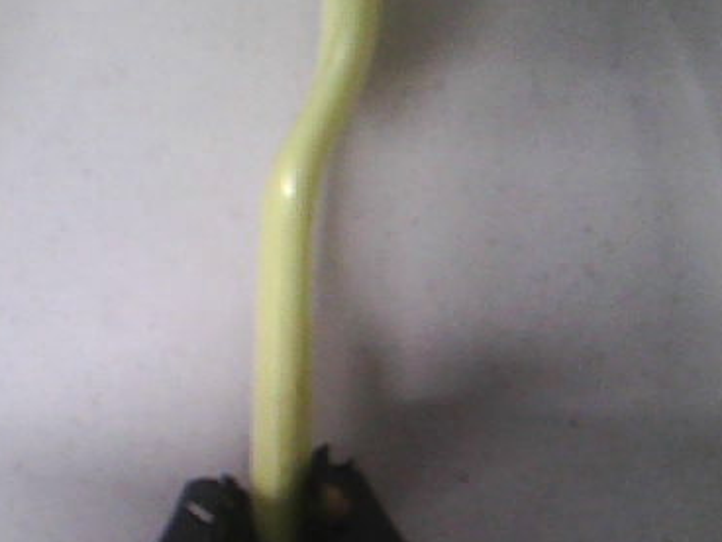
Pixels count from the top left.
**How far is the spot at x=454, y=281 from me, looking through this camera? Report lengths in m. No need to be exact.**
0.13

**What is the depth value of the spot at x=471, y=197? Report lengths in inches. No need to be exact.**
5

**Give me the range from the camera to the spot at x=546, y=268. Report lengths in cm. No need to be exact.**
13

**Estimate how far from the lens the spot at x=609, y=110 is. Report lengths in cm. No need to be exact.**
13

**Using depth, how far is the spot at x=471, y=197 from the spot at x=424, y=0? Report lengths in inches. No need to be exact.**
1

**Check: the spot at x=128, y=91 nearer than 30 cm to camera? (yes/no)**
yes

